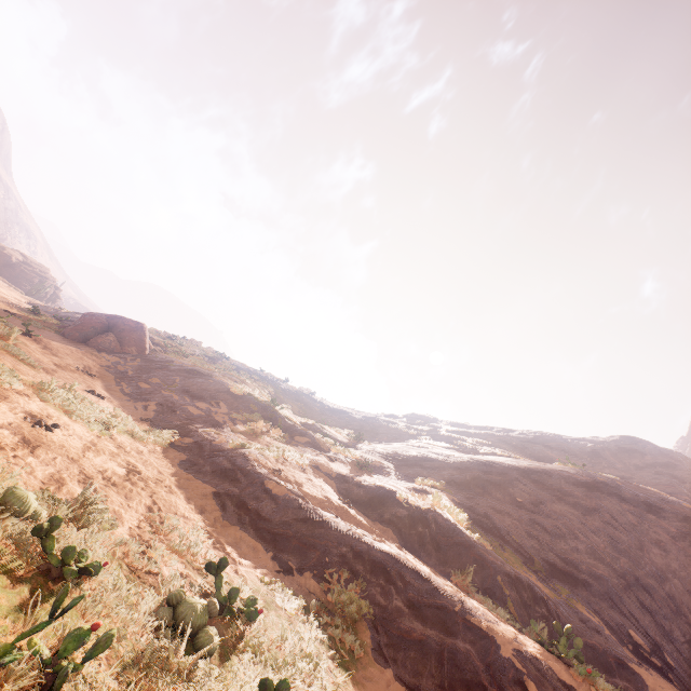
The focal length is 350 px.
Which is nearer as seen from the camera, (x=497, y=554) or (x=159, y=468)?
(x=159, y=468)

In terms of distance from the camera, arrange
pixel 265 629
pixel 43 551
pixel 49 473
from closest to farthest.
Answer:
pixel 43 551 < pixel 265 629 < pixel 49 473

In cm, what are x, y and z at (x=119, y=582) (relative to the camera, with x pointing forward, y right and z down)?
(336, -220, 230)

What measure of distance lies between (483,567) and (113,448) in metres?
8.66

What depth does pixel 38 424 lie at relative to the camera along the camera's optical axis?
576cm

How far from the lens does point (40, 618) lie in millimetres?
2324

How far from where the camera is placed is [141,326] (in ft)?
65.5

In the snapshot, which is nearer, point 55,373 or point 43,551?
point 43,551

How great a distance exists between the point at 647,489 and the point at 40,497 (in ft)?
68.4

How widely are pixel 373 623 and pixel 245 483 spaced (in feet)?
13.5

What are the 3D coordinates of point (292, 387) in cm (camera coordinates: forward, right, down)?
(3119, -482, 375)

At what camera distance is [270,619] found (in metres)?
4.32

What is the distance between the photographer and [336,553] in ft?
21.3

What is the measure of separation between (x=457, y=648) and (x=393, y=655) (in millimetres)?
1032

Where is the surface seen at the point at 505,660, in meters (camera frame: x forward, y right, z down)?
(5.06, 2.35, 4.61)

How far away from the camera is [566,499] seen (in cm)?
1338

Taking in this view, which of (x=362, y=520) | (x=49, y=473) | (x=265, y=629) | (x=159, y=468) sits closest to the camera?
(x=265, y=629)

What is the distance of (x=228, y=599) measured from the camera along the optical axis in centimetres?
422

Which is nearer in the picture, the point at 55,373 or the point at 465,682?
the point at 465,682

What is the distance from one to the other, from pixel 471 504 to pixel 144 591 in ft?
35.4

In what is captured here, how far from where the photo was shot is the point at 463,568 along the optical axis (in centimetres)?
811

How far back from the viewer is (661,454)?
92.5 ft

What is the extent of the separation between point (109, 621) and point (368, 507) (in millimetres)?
7980
